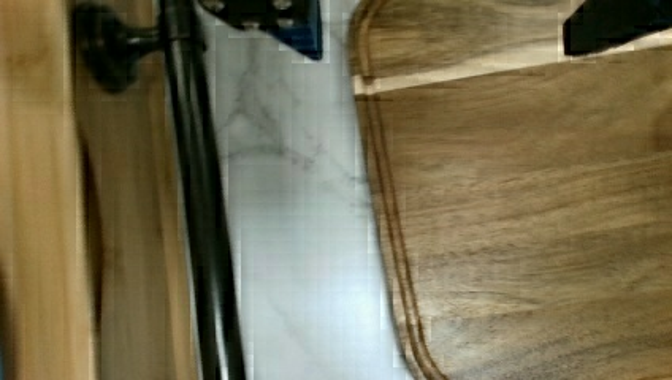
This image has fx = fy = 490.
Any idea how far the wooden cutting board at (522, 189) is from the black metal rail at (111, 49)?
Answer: 26.3 centimetres.
